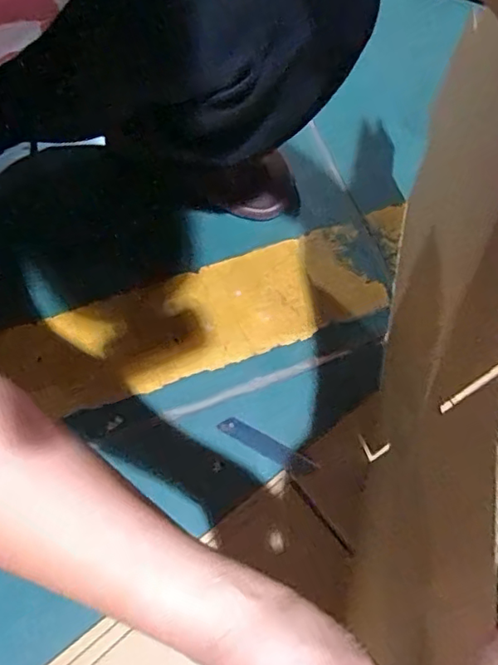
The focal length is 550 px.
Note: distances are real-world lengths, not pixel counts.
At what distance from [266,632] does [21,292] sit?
462 millimetres

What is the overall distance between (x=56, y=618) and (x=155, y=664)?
95 millimetres

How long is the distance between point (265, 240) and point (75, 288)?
0.21 metres

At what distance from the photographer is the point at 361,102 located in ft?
2.26

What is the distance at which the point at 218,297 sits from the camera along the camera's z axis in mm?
592

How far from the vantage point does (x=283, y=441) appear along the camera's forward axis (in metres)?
0.54

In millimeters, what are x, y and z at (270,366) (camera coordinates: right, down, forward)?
(22, 34, 568)

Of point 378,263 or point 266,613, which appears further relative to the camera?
point 378,263

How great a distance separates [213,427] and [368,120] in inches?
16.78

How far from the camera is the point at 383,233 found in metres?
0.61

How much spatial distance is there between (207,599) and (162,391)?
1.087ft

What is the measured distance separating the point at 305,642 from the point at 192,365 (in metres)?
0.35

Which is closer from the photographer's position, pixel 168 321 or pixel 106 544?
pixel 106 544

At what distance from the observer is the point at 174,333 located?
0.58 m

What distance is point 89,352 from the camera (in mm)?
586

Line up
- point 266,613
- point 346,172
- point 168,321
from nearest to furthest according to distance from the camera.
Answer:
point 266,613 → point 168,321 → point 346,172

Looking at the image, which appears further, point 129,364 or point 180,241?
point 180,241

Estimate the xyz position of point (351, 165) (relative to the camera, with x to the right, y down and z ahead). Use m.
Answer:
(0.124, -0.202, 0.652)

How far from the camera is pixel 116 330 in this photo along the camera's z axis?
1.919 feet

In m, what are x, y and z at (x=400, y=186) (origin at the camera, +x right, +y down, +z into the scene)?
(0.179, -0.172, 0.636)

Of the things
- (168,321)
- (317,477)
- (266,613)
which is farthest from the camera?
(168,321)

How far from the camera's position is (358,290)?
1.932 ft

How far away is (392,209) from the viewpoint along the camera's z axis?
62.1 cm
